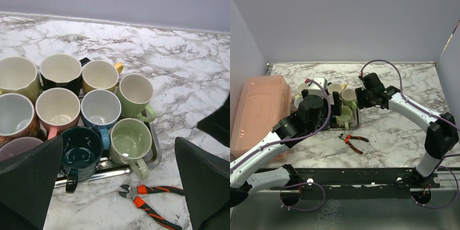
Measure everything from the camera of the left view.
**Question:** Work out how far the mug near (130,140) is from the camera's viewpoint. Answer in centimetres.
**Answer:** 47.3 centimetres.

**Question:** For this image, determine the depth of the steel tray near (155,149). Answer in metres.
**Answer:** 0.467 metres.

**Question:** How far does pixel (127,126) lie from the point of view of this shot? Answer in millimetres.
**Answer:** 422 millimetres.

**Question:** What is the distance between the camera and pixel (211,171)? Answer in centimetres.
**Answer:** 8.3 centimetres.

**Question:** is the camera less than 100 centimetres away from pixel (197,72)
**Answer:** Yes.

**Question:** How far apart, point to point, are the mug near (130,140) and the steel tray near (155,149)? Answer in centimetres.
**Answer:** 6.8 centimetres.

